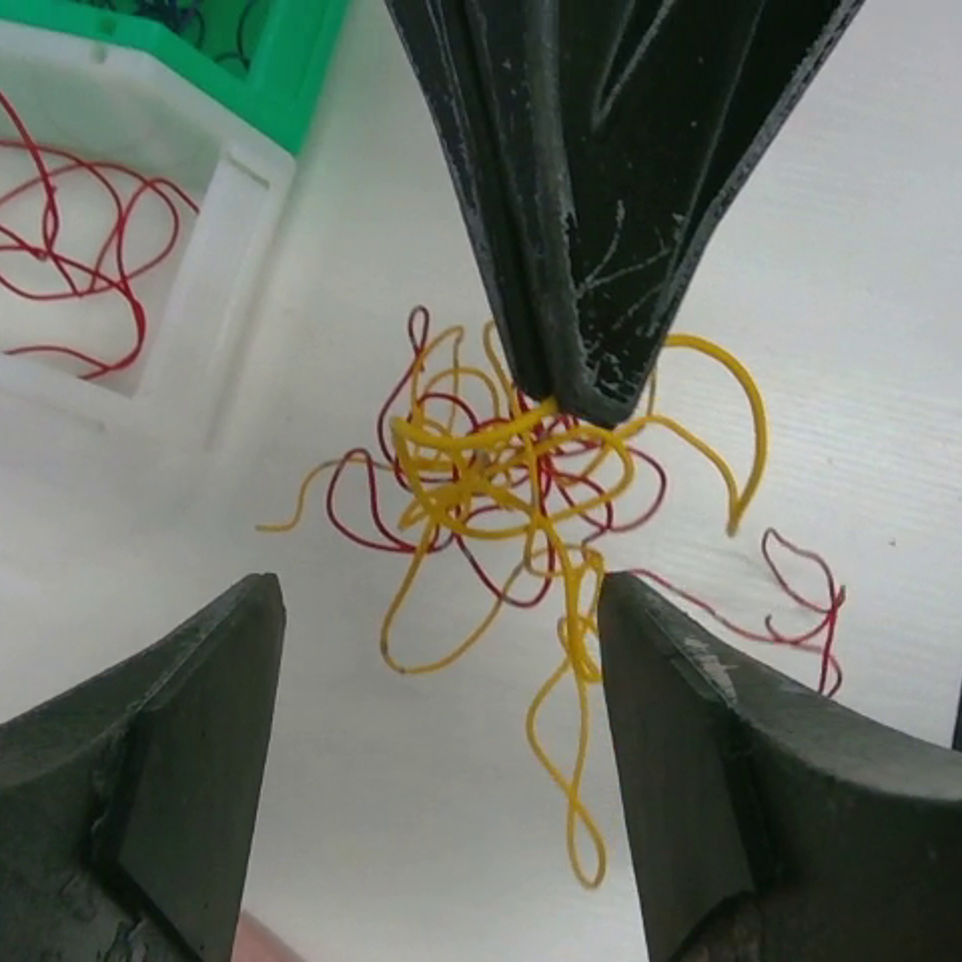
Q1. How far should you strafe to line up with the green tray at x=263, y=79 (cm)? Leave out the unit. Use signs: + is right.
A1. -7

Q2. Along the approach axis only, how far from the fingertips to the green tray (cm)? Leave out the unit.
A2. 23

